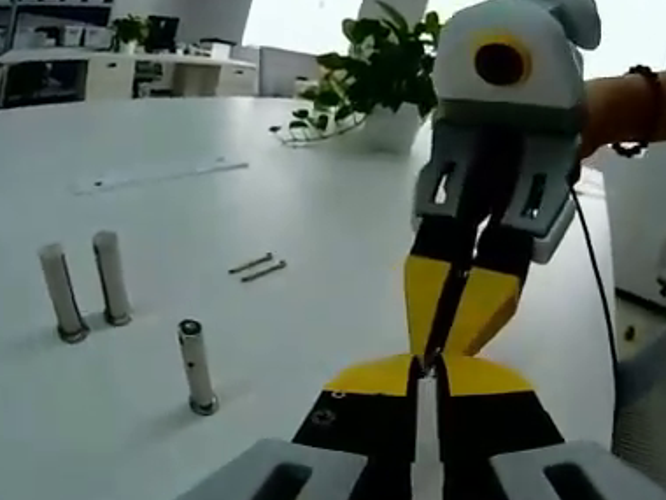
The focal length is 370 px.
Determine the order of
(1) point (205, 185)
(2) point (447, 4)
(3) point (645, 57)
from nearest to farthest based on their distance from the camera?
(1) point (205, 185)
(3) point (645, 57)
(2) point (447, 4)

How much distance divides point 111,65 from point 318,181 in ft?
8.709

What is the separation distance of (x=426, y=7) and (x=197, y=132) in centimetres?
239.6

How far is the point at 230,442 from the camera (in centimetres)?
18.7

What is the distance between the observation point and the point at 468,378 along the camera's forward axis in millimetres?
91

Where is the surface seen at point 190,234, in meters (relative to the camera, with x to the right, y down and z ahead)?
(-0.152, -0.012, 0.373)

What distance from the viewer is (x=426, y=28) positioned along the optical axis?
29.32 inches

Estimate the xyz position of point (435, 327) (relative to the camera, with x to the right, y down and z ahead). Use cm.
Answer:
(3.9, 3.1, 13.9)

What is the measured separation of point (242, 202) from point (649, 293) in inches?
101.37

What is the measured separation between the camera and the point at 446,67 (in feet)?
0.510

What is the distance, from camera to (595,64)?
1686 millimetres

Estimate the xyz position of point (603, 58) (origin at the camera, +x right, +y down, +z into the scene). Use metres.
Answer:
(1.660, -1.175, 1.637)

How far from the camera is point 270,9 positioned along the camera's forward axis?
3493mm

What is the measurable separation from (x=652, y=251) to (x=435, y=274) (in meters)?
2.530

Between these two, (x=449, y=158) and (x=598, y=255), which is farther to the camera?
(x=598, y=255)

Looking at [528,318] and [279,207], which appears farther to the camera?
[279,207]

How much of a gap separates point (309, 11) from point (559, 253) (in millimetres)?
3596

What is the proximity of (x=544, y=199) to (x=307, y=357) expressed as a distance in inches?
7.43

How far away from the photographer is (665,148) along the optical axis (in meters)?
1.519

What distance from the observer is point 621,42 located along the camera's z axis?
60.02 inches

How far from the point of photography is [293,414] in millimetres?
213

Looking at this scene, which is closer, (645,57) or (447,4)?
(645,57)

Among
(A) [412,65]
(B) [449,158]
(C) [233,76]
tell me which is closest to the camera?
(B) [449,158]
